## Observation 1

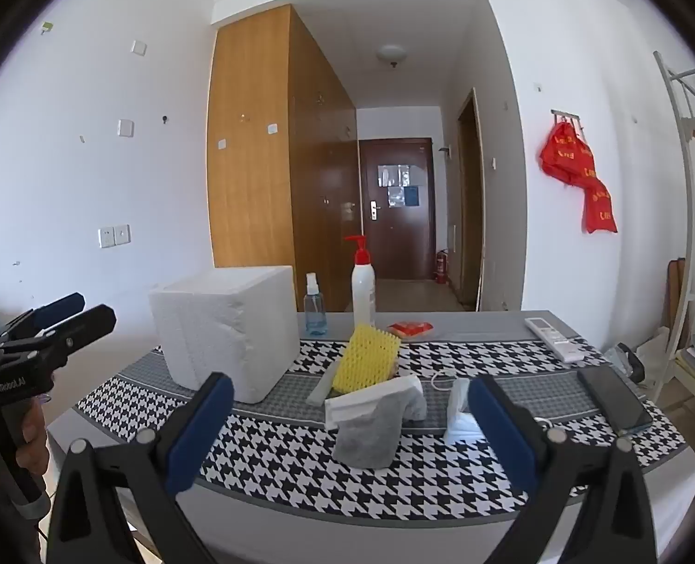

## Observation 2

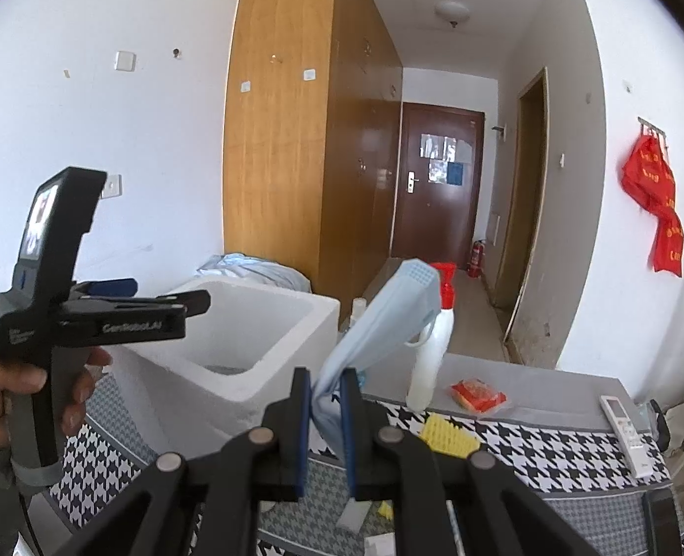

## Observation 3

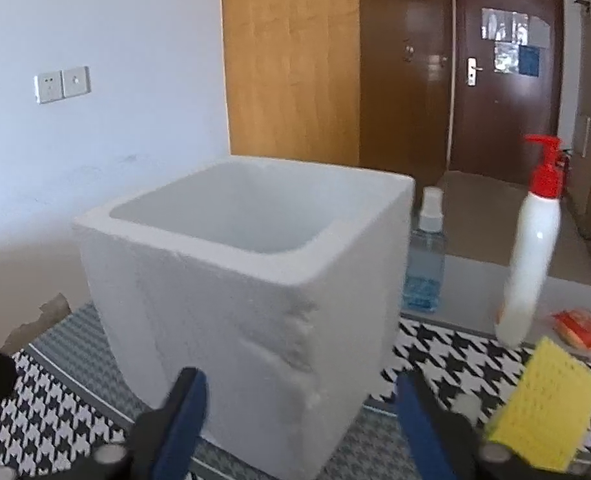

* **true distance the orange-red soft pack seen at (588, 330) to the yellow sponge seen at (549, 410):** 0.169 m
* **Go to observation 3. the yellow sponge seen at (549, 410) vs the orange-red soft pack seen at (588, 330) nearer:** The yellow sponge
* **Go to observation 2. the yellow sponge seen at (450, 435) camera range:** 0.257 m
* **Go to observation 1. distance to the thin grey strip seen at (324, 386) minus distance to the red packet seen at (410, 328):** -0.144 m
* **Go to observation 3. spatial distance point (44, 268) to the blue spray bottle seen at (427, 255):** 1.085 m
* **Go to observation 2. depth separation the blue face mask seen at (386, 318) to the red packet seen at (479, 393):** 0.258 m
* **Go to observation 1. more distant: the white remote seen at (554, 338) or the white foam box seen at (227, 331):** The white remote
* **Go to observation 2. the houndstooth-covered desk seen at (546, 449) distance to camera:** 0.291 m
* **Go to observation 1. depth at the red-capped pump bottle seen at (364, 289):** 0.507 m
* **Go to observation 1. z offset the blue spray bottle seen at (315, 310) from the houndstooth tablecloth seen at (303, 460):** 0.312 m
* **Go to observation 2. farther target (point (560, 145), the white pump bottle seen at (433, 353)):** Point (560, 145)
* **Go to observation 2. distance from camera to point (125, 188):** 0.940 m
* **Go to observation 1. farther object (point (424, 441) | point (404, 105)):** Point (404, 105)
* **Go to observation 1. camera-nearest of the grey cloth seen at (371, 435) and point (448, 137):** The grey cloth seen at (371, 435)
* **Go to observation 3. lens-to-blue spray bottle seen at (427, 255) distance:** 0.382 m
